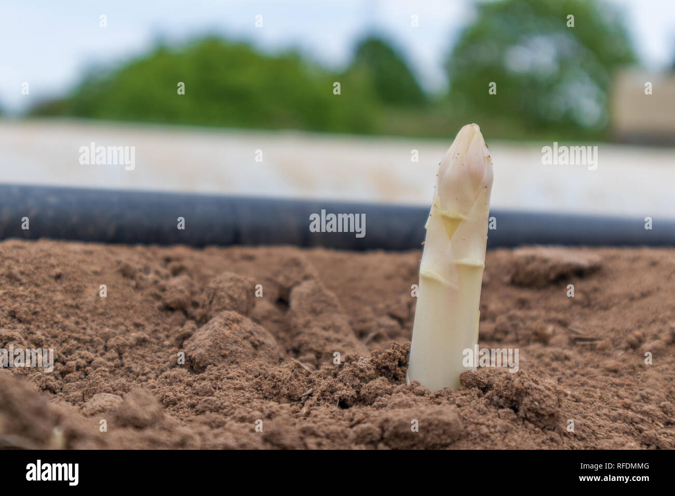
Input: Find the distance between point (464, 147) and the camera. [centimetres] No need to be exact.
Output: 22 centimetres.
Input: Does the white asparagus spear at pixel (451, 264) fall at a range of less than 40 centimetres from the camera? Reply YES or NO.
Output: YES.
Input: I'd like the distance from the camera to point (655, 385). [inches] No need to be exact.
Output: 9 inches.
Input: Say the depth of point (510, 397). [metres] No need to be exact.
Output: 0.22 metres.
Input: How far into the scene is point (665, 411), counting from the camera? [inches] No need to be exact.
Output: 9 inches.
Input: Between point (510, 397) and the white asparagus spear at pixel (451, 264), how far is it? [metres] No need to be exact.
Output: 0.05 metres.
